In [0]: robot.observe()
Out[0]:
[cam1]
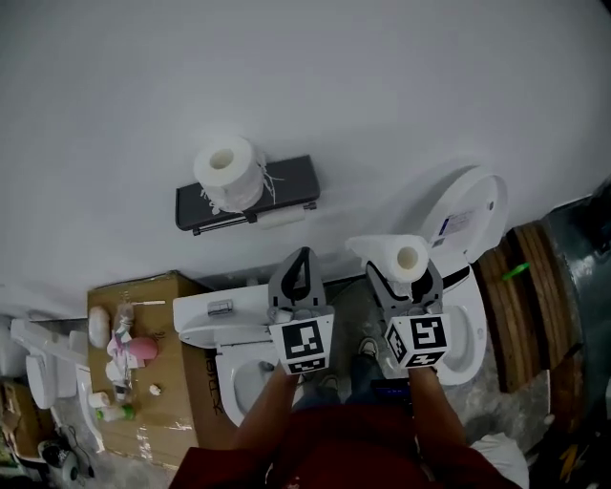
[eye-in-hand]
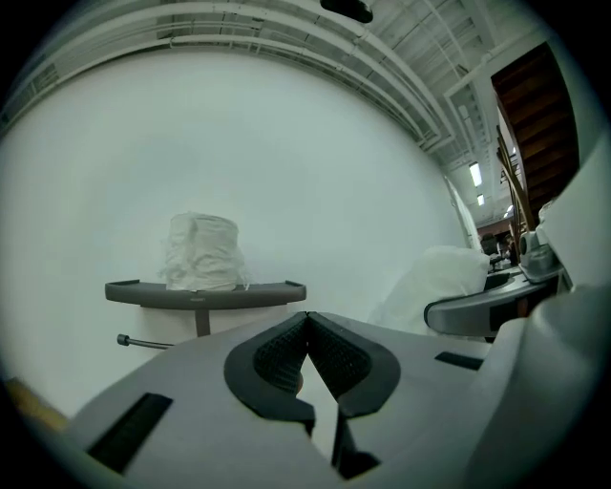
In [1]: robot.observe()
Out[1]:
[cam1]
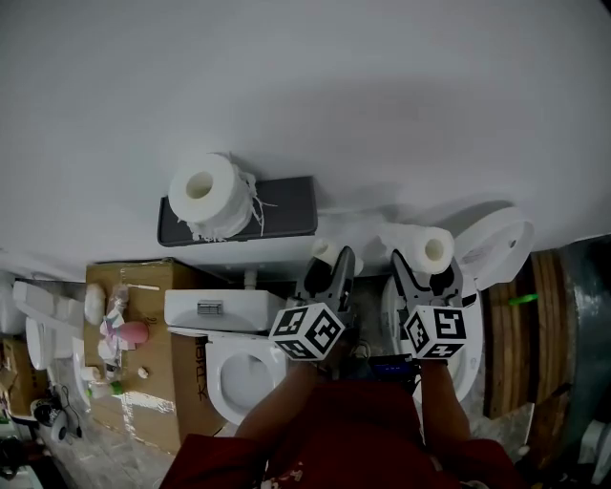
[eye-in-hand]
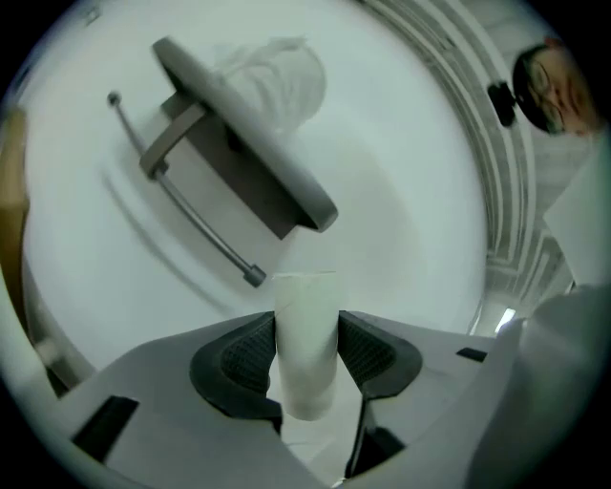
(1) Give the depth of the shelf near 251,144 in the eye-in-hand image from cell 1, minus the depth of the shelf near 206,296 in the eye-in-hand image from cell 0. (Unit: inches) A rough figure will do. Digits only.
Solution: -3
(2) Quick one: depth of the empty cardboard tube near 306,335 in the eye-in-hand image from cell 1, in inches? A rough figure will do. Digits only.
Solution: 3
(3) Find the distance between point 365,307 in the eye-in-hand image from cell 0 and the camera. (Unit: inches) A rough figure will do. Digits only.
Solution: 14
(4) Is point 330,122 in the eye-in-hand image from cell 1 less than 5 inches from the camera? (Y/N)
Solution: N
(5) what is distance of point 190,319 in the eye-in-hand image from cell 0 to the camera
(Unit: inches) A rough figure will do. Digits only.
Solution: 8
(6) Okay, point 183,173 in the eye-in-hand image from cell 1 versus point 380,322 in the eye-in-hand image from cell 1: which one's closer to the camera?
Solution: point 380,322 in the eye-in-hand image from cell 1
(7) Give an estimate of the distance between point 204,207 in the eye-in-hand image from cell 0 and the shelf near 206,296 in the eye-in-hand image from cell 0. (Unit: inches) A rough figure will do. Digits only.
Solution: 8
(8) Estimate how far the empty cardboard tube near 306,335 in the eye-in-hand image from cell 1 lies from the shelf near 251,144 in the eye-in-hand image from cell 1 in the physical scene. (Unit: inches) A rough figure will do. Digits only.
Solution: 5
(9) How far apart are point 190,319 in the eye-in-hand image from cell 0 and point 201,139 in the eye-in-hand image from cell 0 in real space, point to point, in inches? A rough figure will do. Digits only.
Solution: 16
